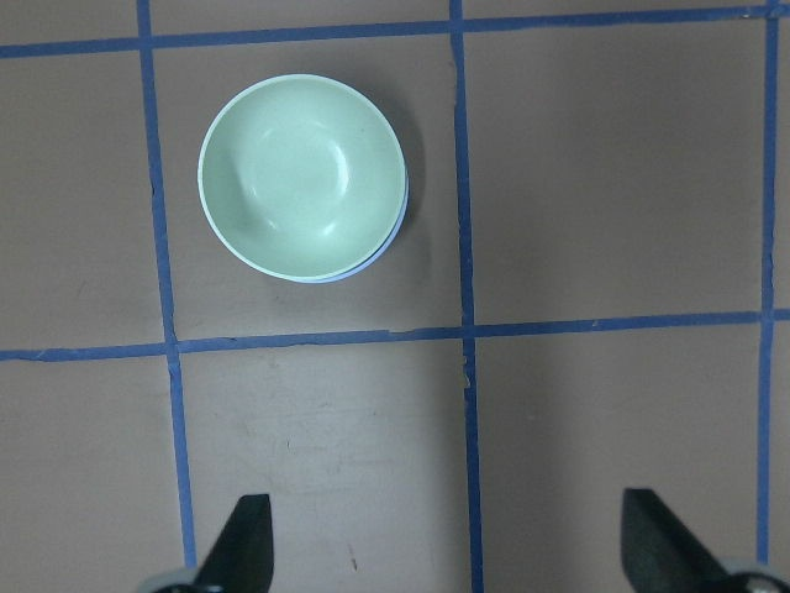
Q1. How far ahead of the fingertips, along the approach axis, is the green bowl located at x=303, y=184, in mm? Digits only.
A1. 296

Q2. If I wanted my jaws lined up with the green bowl, how far would I slide sideways, in mm? Digits only. Use signs: + is left.
A2. 88

